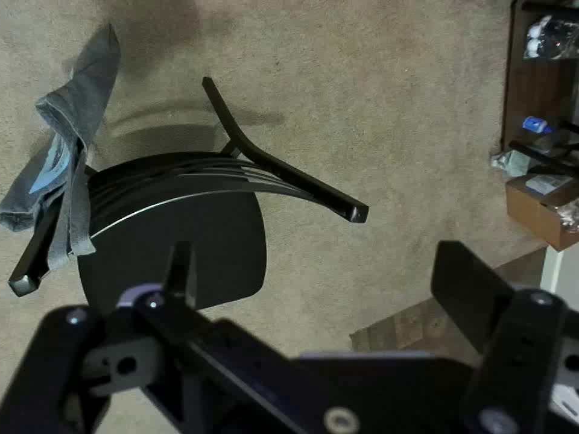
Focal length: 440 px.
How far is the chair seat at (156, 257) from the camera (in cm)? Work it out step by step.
Real size ≈ 44.7 cm
Endpoints: (79, 270), (265, 241)
Size in pixels = √((265 - 79)² + (270 - 241)²) = 188 px
Distance = focal length × real size / size in pixels = 440 × 44.7 / 188 = 104.6 cm
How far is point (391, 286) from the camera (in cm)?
208.5
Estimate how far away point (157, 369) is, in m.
0.117
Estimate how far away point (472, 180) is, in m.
1.875
